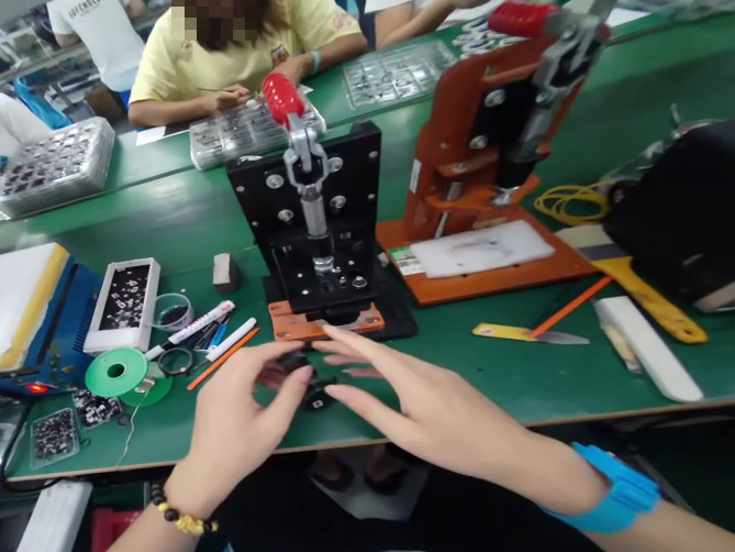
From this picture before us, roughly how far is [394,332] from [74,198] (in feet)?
2.595

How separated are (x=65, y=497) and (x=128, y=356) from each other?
308 mm

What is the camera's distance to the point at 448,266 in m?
0.444

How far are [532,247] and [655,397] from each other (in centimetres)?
20.2

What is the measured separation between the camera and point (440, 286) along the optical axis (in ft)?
1.413

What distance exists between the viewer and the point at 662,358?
1.304 ft

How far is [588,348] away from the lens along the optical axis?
408 millimetres

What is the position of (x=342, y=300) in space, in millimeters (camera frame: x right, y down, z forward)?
(-22, 28, 313)

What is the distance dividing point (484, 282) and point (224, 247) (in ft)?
1.204

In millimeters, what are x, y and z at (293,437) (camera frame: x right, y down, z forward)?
(-70, 223, 335)

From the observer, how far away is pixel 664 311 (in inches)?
16.83

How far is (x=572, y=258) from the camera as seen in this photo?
46.1 centimetres

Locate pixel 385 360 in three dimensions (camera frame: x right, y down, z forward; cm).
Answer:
(1.2, 7.8, 25.5)

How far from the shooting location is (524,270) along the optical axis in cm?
44.8

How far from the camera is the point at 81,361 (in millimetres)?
316

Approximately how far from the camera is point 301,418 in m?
0.338

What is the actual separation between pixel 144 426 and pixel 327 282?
0.302 metres

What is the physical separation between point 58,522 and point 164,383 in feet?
0.977
